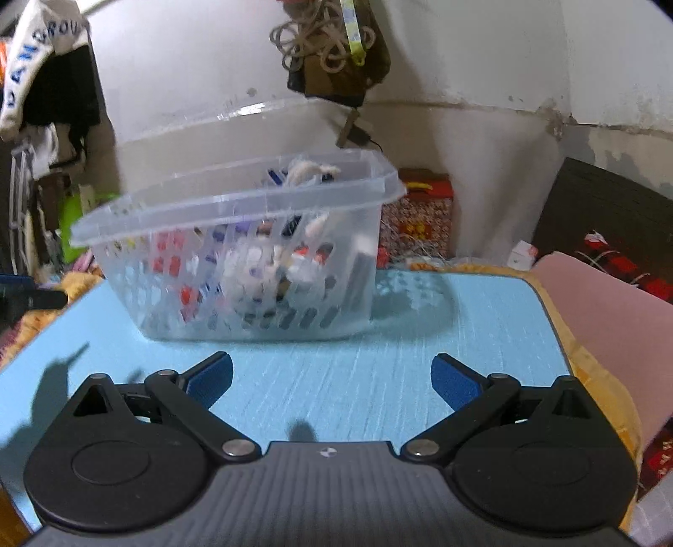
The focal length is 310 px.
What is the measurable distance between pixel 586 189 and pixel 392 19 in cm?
85.6

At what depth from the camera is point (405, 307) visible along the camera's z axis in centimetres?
28.1

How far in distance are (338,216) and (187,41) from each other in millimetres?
1152

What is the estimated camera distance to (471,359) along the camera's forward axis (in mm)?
216

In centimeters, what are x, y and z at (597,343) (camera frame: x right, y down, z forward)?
(53.8, 12.6, 46.0)

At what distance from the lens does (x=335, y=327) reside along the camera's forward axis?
0.241 meters

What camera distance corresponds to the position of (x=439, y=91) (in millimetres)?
866

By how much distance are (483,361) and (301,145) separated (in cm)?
95.4

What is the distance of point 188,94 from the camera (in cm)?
89.3

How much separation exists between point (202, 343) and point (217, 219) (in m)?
0.133

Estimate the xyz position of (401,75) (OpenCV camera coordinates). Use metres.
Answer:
(0.225, -0.674, 0.851)

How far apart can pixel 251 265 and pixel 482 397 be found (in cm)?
17.3

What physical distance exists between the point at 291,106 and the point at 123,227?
91.4 centimetres

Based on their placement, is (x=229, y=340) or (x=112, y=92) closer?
(x=229, y=340)

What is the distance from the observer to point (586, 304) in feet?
1.758

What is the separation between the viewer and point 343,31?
601 mm

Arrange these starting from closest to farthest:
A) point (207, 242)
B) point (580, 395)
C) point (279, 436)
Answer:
point (580, 395) < point (279, 436) < point (207, 242)

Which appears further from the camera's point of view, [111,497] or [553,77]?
[553,77]

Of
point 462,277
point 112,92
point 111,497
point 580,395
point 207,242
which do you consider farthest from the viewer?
point 112,92

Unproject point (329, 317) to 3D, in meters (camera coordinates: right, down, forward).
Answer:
(-0.003, 0.027, 0.235)

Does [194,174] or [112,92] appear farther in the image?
[112,92]

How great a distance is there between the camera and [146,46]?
0.780 m

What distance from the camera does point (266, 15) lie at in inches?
29.82
